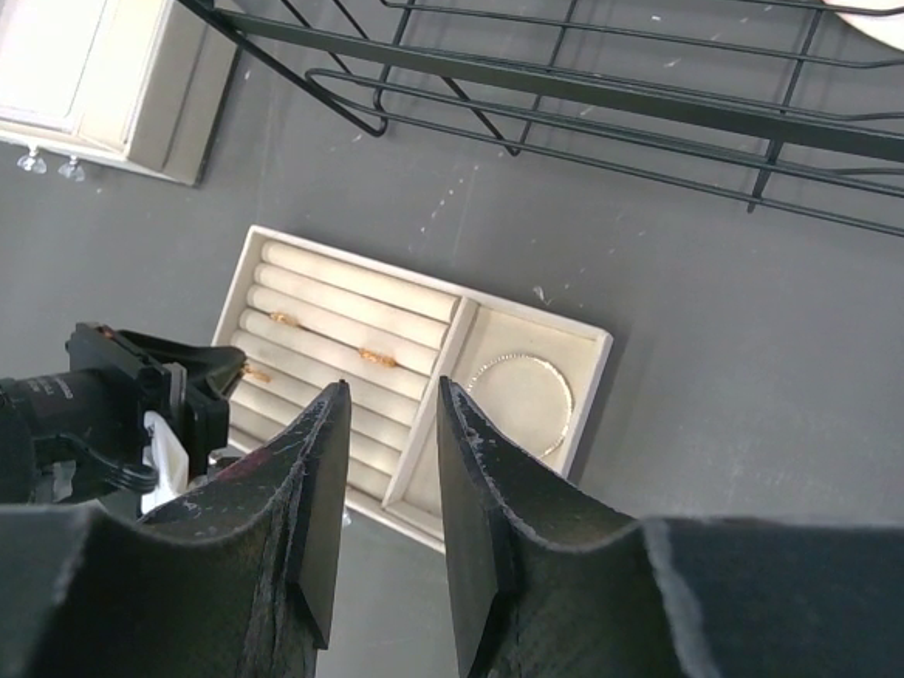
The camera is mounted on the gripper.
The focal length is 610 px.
- Would a 40cm advance of the TCP along its approach vector fall short of the small crystal knob near (28,161)? Yes or no?
- No
- What's the forward offset of the cream-lined box near (318,315) from the fingertips along the tool axis, in cm?
- Roughly 15.9cm ahead of the tips.
- What's the sideways correction so the jaws line up with the cream-lined box near (318,315), in cm?
- I'd say 5.1cm to the left.
